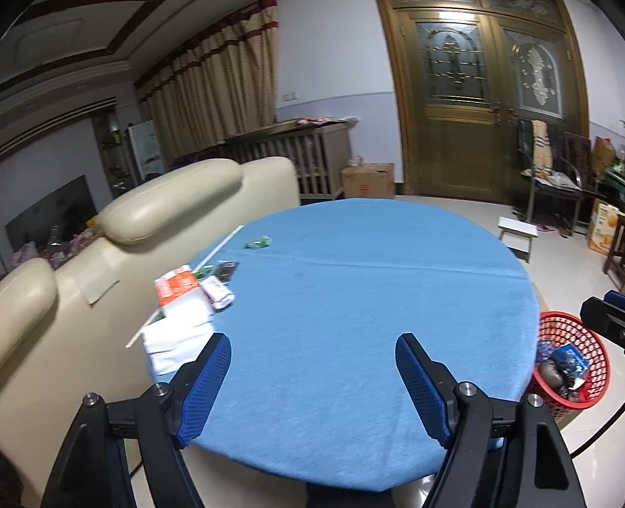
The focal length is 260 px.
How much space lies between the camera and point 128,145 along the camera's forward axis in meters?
3.14

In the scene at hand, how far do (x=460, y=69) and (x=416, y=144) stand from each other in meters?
0.98

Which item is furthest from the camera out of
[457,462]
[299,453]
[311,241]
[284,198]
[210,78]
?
[210,78]

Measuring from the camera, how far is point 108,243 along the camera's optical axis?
1.676 feet

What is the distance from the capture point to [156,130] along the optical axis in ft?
11.09

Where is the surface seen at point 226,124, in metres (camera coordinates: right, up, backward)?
(-1.096, 1.694, -2.927)

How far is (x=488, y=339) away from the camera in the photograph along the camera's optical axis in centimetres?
31.9

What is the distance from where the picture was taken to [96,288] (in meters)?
0.45

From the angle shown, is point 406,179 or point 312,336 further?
point 406,179

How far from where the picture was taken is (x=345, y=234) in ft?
2.29

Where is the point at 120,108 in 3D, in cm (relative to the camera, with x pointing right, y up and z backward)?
(-314.8, 247.4, -290.4)

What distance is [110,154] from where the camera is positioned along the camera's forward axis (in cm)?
294.8

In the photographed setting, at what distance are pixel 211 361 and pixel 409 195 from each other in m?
2.82

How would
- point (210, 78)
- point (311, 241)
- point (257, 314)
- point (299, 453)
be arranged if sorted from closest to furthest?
point (299, 453), point (257, 314), point (311, 241), point (210, 78)

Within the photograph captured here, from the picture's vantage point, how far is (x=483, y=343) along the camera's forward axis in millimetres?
316

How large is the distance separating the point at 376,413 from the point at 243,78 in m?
3.34

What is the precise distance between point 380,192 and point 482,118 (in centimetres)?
134.1

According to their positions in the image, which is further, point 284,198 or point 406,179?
point 406,179

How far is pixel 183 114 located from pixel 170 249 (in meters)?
3.48

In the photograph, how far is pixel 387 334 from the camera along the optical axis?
380 mm

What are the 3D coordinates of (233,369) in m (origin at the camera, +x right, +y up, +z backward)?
(-0.124, -0.179, -0.363)

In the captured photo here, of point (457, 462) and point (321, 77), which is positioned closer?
point (457, 462)

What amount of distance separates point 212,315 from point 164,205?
33.0cm
